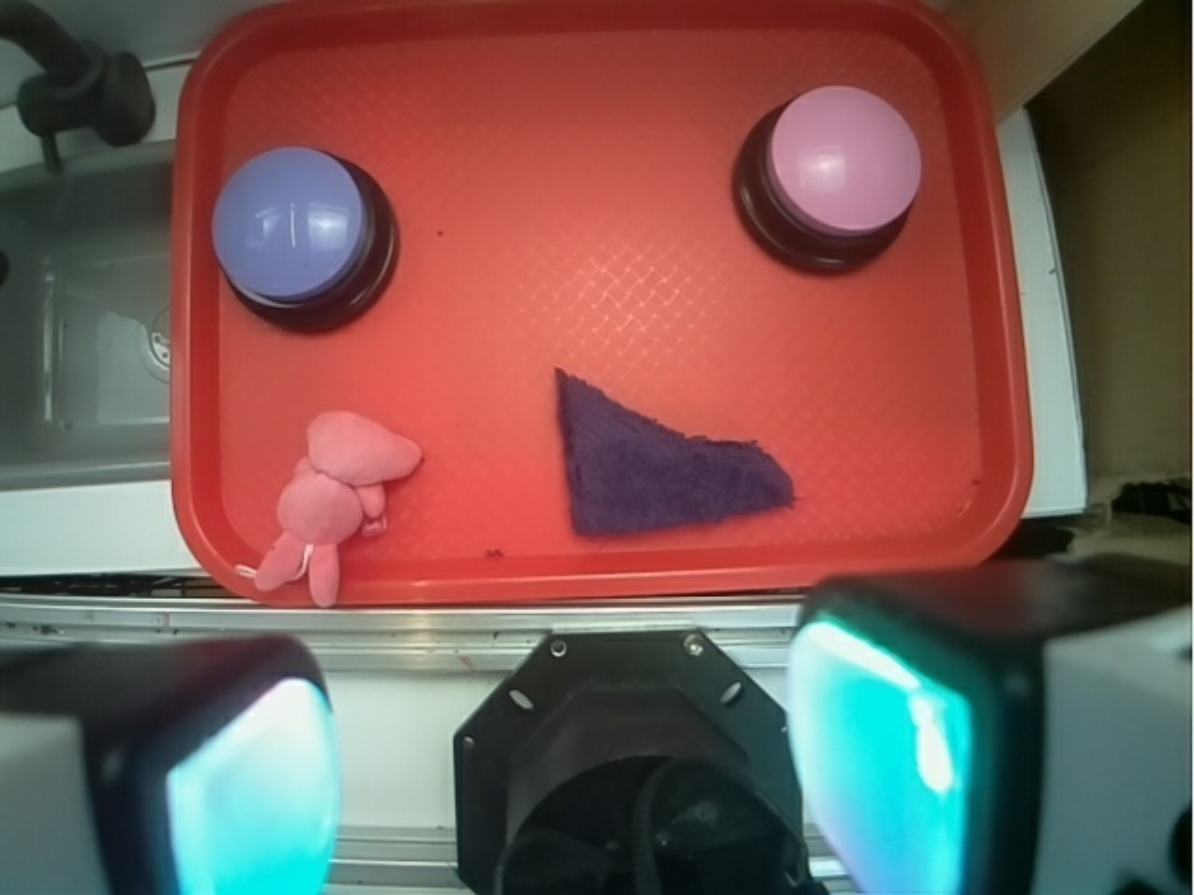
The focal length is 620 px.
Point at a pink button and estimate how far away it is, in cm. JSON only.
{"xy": [844, 153], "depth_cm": 26.2}
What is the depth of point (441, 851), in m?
0.280
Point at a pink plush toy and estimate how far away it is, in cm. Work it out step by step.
Pixel: (333, 498)
Opposite edges: (296, 579), (374, 424)
Apparent size = sqrt((374 - 296)^2 + (579 - 424)^2) = 174 px
Physical size: about 7.6 cm
Depth = focal length * physical size / apparent size = 620 * 7.6 / 174 = 27.1 cm
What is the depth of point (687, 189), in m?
0.300
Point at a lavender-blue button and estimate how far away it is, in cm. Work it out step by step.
Pixel: (291, 228)
Opposite edges: (224, 269), (354, 182)
Apparent size = sqrt((354 - 224)^2 + (269 - 182)^2) = 156 px
Physical size: about 7.1 cm
Depth = focal length * physical size / apparent size = 620 * 7.1 / 156 = 28.2 cm
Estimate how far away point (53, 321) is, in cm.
29.9
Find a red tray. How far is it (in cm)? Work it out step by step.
Pixel: (549, 144)
Opposite edges: (174, 304), (1016, 296)
Apparent size = sqrt((1016 - 174)^2 + (304 - 296)^2) = 842 px
Physical size: about 40.7 cm
Depth = focal length * physical size / apparent size = 620 * 40.7 / 842 = 30.0 cm
